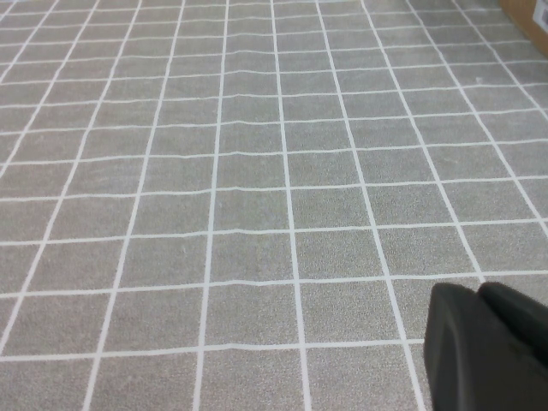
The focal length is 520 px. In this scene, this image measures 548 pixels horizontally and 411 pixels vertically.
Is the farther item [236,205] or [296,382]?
[236,205]

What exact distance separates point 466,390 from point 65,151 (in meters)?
0.37

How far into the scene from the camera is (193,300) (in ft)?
0.92

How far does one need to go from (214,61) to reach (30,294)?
0.965 feet

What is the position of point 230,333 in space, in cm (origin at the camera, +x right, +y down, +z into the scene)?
(-2.0, 5.9, 26.5)

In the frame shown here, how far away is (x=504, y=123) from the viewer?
1.357ft

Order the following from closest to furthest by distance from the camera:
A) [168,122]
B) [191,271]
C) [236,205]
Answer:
[191,271]
[236,205]
[168,122]

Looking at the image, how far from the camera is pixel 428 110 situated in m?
0.43

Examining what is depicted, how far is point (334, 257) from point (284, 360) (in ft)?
0.25

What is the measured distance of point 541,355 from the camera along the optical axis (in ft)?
0.27

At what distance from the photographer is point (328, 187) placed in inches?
13.91

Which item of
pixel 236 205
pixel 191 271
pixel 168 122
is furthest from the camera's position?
pixel 168 122

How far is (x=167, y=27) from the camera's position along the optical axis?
1.804 feet

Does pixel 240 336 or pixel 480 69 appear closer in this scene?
pixel 240 336

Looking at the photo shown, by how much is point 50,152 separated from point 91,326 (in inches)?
6.66

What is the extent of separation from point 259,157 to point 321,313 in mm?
145

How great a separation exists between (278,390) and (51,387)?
0.346 feet

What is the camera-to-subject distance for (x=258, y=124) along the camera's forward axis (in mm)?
412

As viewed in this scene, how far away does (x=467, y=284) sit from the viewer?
0.29 metres

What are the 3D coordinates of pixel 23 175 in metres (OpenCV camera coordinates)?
(-0.171, -0.029, 0.363)

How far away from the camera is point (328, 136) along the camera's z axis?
0.40m

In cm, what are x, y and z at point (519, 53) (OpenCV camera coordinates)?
(24.2, -16.0, 51.1)

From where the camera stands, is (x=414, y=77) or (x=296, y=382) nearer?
(x=296, y=382)
